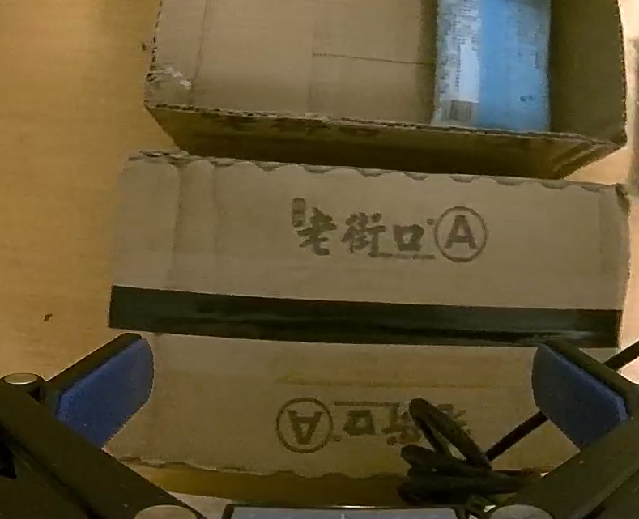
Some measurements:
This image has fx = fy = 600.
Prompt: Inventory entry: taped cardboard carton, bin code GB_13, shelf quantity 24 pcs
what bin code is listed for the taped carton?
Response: The bin code listed is GB_13.

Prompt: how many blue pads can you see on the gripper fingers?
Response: There are two blue pads.

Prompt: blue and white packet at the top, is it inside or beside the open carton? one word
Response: Inside

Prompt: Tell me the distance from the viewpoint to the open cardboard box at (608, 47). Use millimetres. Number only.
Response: 277

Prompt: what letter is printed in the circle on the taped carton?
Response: The circle has a letter A in it.

